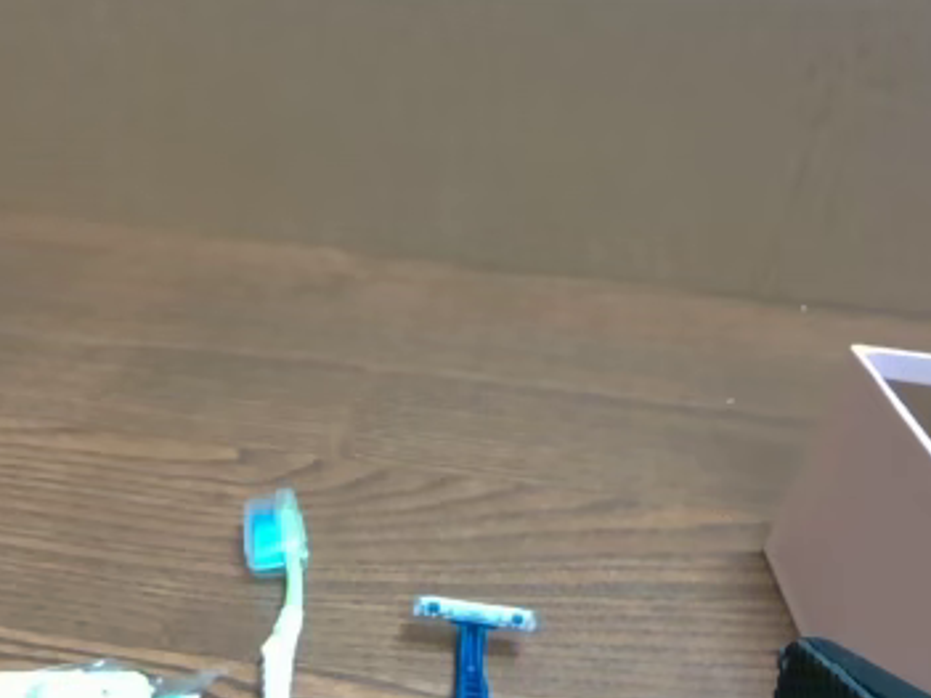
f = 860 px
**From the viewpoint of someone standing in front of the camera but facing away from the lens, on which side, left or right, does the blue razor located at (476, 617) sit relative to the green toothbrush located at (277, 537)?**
right

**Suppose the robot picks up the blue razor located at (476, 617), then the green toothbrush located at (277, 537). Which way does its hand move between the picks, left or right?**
left

